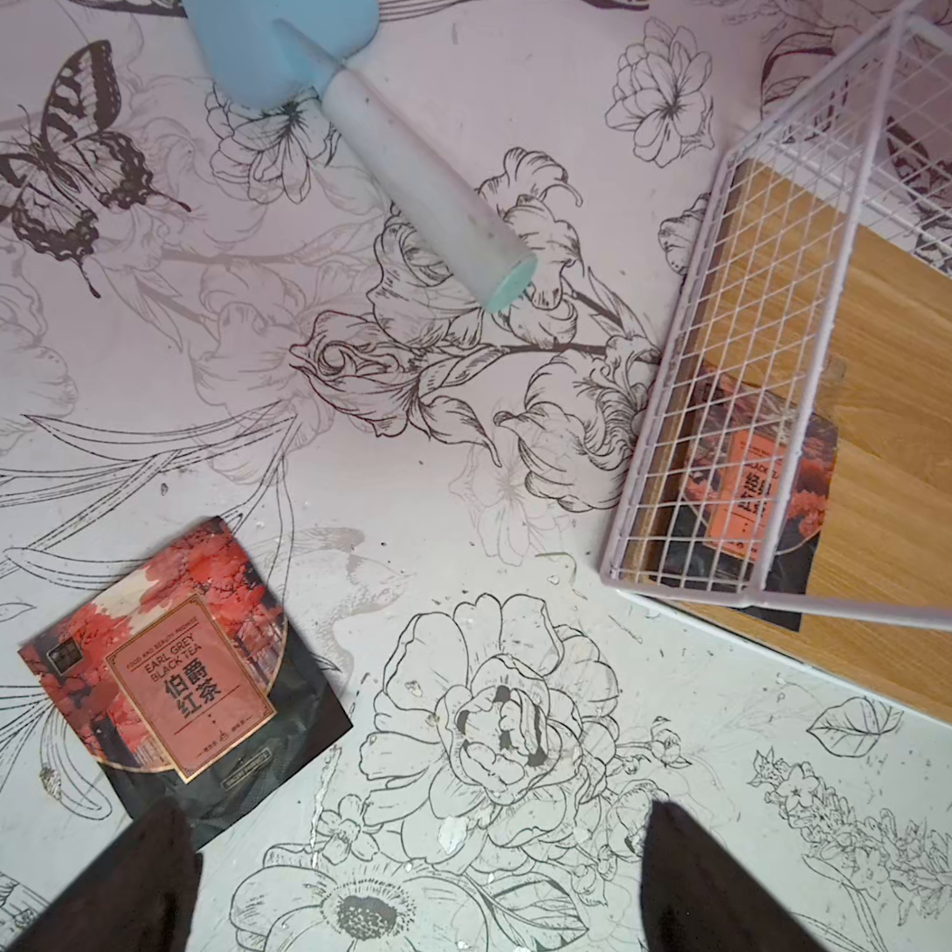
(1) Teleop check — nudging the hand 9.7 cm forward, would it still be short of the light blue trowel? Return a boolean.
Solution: True
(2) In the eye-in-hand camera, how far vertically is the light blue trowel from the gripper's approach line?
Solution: Up: 13.5 cm
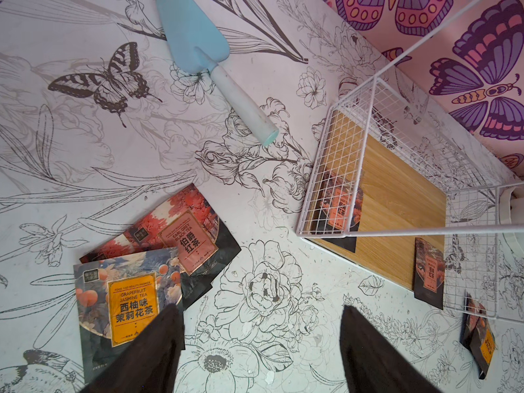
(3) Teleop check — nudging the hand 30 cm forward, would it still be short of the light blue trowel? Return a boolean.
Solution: False
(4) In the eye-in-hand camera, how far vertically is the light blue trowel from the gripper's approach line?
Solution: Up: 11.9 cm
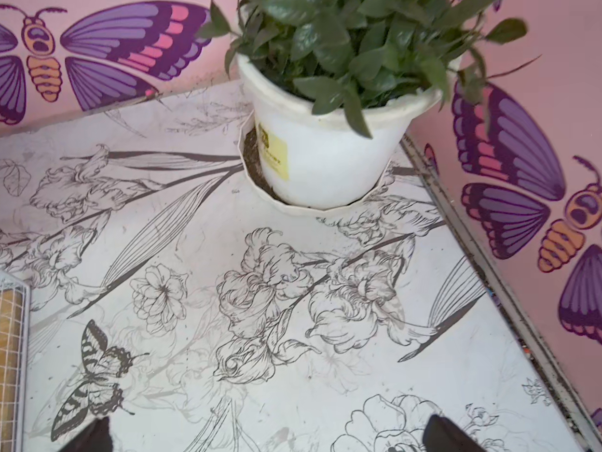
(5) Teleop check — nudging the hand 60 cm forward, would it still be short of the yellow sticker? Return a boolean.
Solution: False
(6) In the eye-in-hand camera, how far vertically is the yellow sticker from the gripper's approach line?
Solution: Up: 4.0 cm
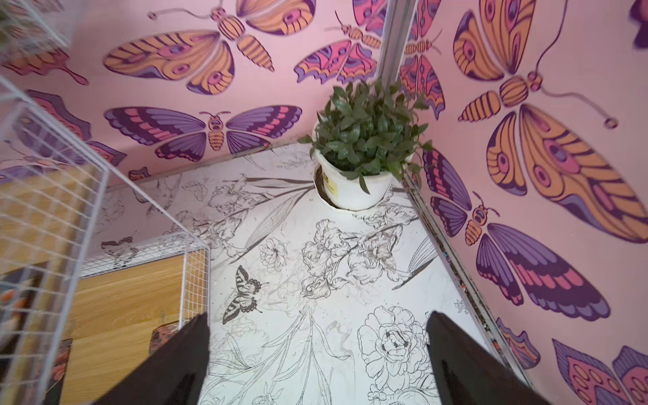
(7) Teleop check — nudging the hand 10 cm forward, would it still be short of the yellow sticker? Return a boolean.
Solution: True
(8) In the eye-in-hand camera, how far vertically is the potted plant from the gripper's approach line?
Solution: Up: 1.4 cm
